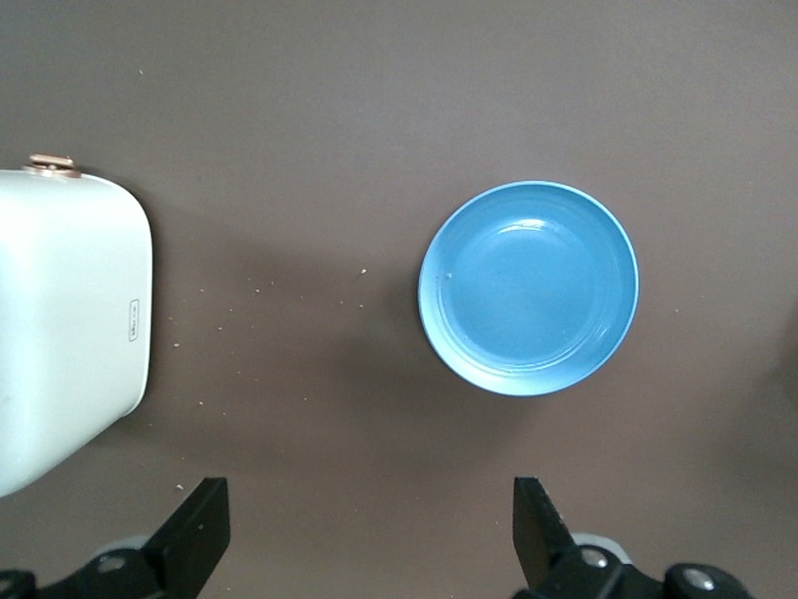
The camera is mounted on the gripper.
Between the white toaster and the image centre, which has the smaller pixel x-coordinate, the centre or the object?
Answer:
the object
If the white toaster must end up exactly halfway across the photo, which way does it travel, left or right?
Answer:
right
